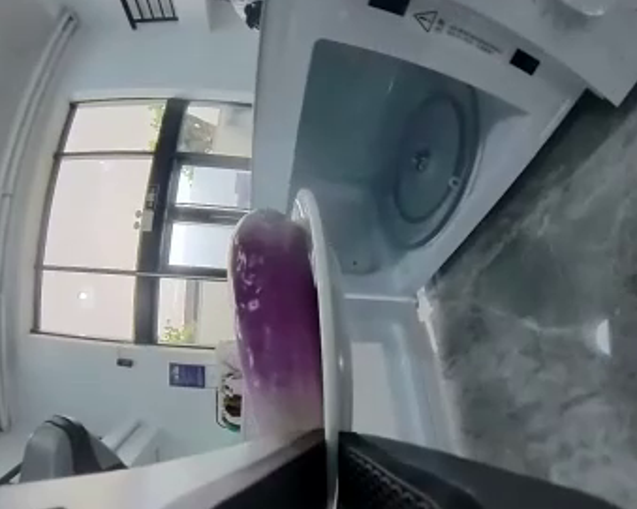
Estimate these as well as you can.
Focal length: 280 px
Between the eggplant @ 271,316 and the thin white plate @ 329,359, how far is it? Approx. 29 mm.
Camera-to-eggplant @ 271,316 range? Approx. 112 mm.
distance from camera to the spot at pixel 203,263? Approx. 3449 mm.
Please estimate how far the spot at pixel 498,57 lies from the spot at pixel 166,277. Approx. 3776 mm.
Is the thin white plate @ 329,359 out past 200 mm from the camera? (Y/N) N.
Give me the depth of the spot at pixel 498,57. Approx. 144 mm.
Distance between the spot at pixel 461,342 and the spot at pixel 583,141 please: Approx. 234 mm.
